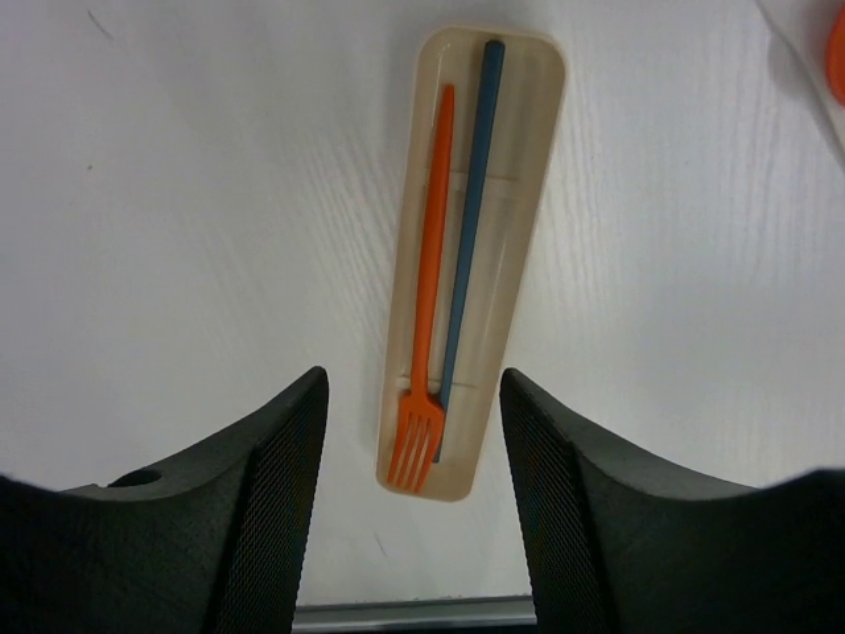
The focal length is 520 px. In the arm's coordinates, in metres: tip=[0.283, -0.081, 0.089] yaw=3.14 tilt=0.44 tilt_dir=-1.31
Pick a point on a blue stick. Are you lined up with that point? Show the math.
Blue stick: pixel (469, 225)
Spot straight below the gripper: (434, 289)
Gap right in the image ≈ 0.013 m
Gap up in the image ≈ 0.027 m
Image right, in the arm's axes = (cos(yaw), sin(yaw)) = (cos(3.14), sin(3.14)) = (-1.000, 0.002)
Image up, in the arm's axes = (-sin(yaw), cos(yaw)) = (-0.002, -1.000)
Move = gap right × image right + gap up × image up = 0.013 × (-1.000, 0.002) + 0.027 × (-0.002, -1.000) = (-0.013, -0.027) m
New position = tip + move = (0.283, -0.081) + (-0.013, -0.027) = (0.270, -0.108) m
Distance to move = √((-0.013)² + (-0.027)²) = 0.030 m
Lined up (within 0.02 m)? 0.030 ≥ 0.02, so no
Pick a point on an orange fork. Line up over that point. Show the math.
Orange fork: pixel (425, 318)
Spot straight below the gripper: (434, 289)
Gap right in the image ≈ -0.004 m
Gap up in the image ≈ -0.013 m
Image right, in the arm's axes = (cos(yaw), sin(yaw)) = (cos(3.14), sin(3.14)) = (-1.000, 0.002)
Image up, in the arm's axes = (-sin(yaw), cos(yaw)) = (-0.002, -1.000)
Move = gap right × image right + gap up × image up = -0.004 × (-1.000, 0.002) + (-0.013) × (-0.002, -1.000) = (0.004, 0.013) m
New position = tip + move = (0.283, -0.081) + (0.004, 0.013) = (0.287, -0.068) m
Distance to move = √(0.004² + 0.013²) = 0.014 m
Lined up before the move (within 0.02 m)? 0.014 < 0.02, so yes
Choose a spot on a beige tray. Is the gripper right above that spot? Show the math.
Beige tray: pixel (522, 198)
Spot straight below the gripper: (434, 289)
Gap right in the image ≈ 0.032 m
Gap up in the image ≈ 0.037 m
Image right, in the arm's axes = (cos(yaw), sin(yaw)) = (cos(3.14), sin(3.14)) = (-1.000, 0.002)
Image up, in the arm's axes = (-sin(yaw), cos(yaw)) = (-0.002, -1.000)
Move = gap right × image right + gap up × image up = 0.032 × (-1.000, 0.002) + 0.037 × (-0.002, -1.000) = (-0.032, -0.037) m
New position = tip + move = (0.283, -0.081) + (-0.032, -0.037) = (0.251, -0.118) m
Distance to move = √((-0.032)² + (-0.037)²) = 0.049 m
Lined up (within 0.02 m)? 0.049 ≥ 0.02, so no
